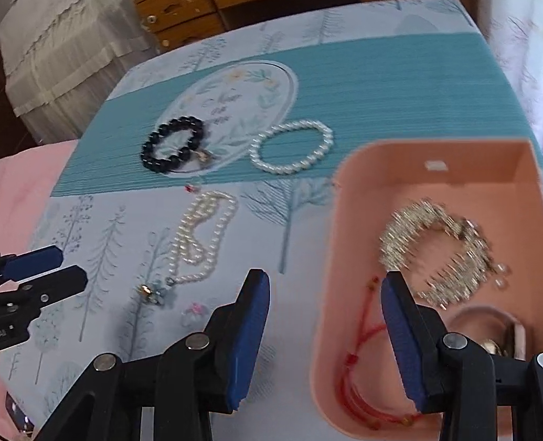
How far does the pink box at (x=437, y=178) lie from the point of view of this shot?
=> 206 millimeters
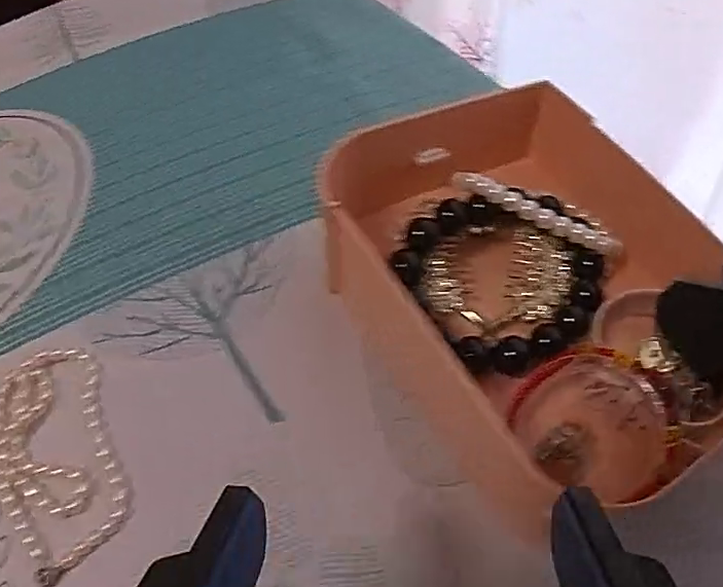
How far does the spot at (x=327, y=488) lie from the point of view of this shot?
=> 206 millimeters
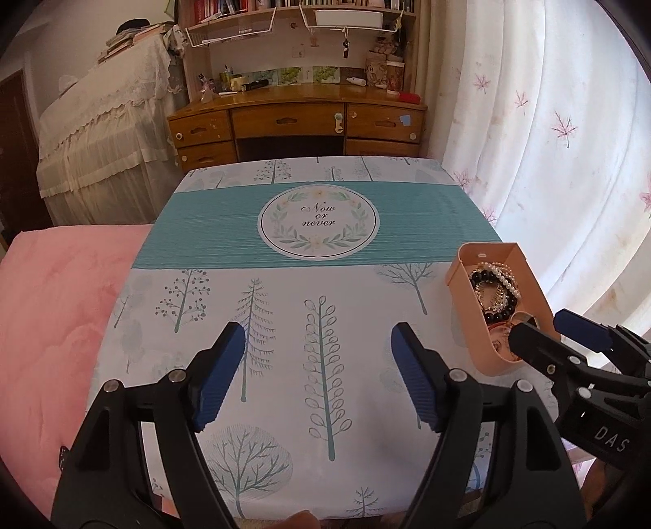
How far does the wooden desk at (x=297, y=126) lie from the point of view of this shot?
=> 966 millimeters
